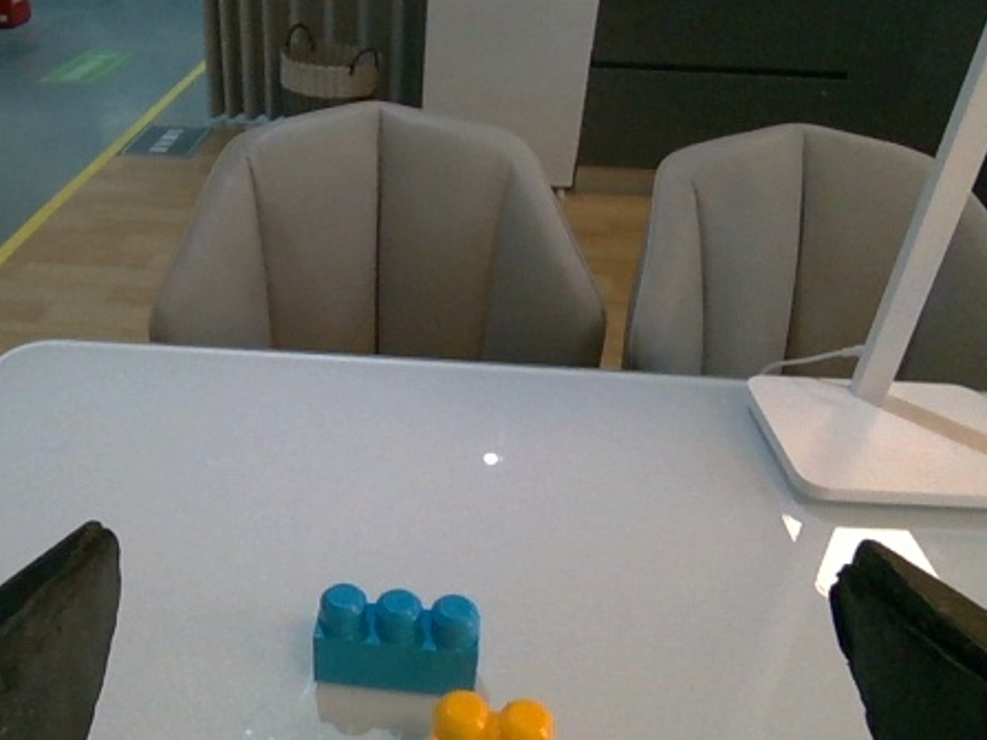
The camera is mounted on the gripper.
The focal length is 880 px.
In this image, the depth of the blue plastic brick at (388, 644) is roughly 0.50 m.
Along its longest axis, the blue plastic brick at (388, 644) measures 0.09 m.
